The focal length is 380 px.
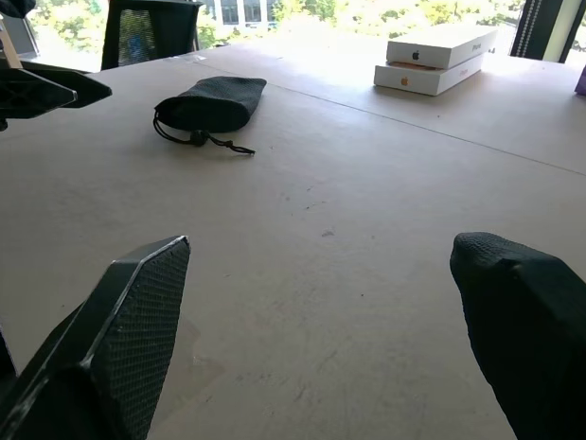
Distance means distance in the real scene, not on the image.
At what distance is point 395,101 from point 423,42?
0.338 feet

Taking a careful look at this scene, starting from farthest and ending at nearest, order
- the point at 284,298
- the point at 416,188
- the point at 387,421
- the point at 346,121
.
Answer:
the point at 346,121 > the point at 416,188 > the point at 284,298 > the point at 387,421

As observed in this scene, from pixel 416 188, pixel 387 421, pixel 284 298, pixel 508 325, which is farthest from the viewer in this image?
pixel 416 188

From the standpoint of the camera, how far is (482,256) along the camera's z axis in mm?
83

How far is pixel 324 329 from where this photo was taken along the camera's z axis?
18.1 cm

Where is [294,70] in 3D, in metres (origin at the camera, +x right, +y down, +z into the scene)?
(0.003, -0.245, 0.611)

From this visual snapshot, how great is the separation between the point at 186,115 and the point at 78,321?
14.32 inches

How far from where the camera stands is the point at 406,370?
159mm

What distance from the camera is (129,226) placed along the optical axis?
0.26 metres

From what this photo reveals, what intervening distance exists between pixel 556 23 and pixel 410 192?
93.0 centimetres

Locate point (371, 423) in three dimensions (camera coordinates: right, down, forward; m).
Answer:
(0.030, 0.077, 0.142)

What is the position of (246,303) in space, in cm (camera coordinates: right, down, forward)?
(-2.4, 4.4, 19.8)

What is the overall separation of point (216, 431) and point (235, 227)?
136 mm

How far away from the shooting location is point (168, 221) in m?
0.26

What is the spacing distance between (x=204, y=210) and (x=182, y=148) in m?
0.12

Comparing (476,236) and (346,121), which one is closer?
(476,236)

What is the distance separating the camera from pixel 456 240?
0.10m

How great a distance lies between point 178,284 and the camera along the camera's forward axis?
0.292 ft

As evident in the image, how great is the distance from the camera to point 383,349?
0.553 feet

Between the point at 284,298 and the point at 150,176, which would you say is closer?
the point at 284,298

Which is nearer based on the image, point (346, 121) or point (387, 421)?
point (387, 421)

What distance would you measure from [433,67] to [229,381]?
18.73 inches

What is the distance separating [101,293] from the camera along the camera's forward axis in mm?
65
